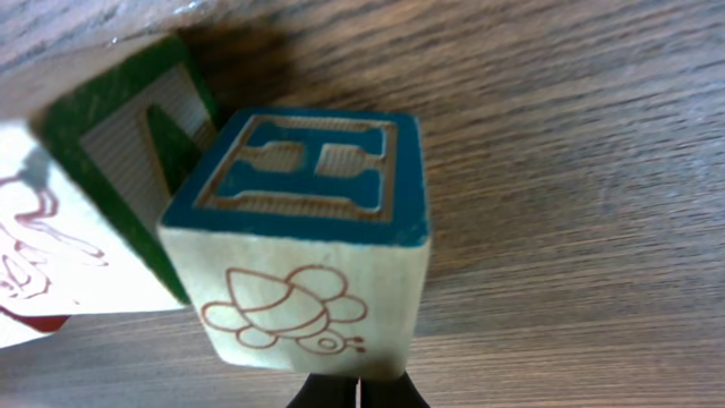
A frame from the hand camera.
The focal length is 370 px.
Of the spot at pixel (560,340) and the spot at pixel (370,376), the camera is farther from the spot at pixel (560,340).
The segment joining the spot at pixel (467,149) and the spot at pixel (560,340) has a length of 0.07 m.
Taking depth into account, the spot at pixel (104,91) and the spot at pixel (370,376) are 0.05 m apart.
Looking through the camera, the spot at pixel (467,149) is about 0.06 m away.
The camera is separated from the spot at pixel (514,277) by 0.08 m.
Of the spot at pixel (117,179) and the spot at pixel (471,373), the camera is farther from the spot at pixel (471,373).
